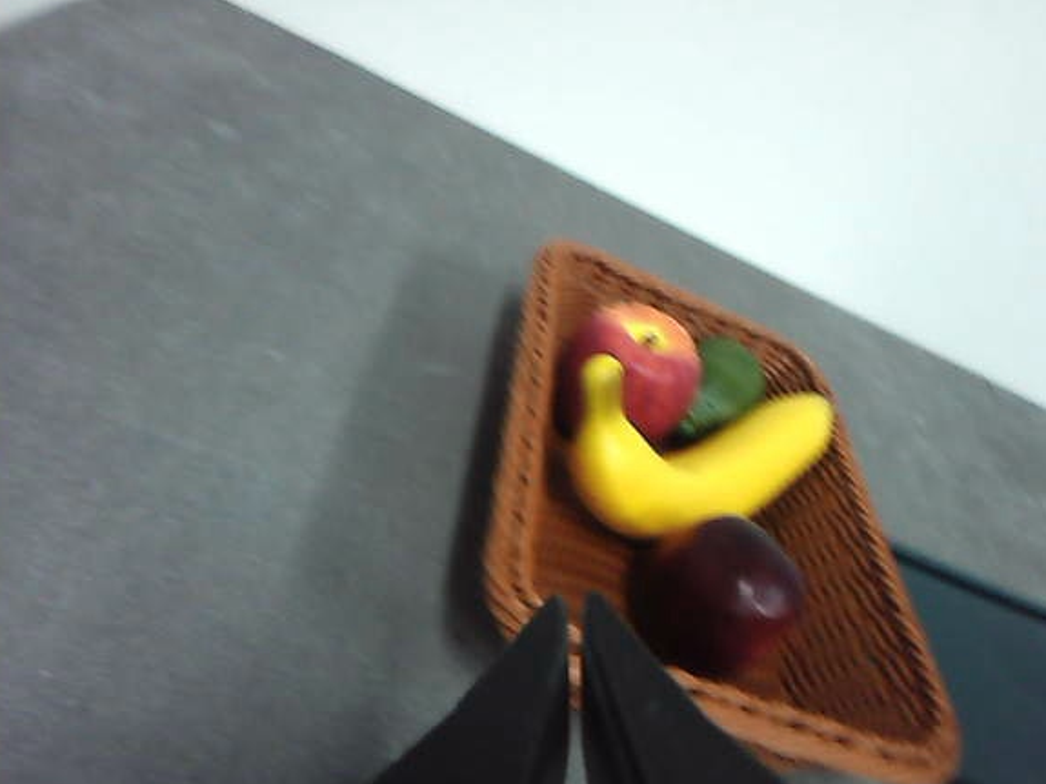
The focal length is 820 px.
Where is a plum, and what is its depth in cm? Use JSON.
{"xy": [717, 592], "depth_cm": 31.7}
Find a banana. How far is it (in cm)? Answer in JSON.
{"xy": [693, 475], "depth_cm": 37.7}
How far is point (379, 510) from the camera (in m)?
0.34
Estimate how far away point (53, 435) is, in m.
0.30
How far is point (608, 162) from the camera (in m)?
0.71
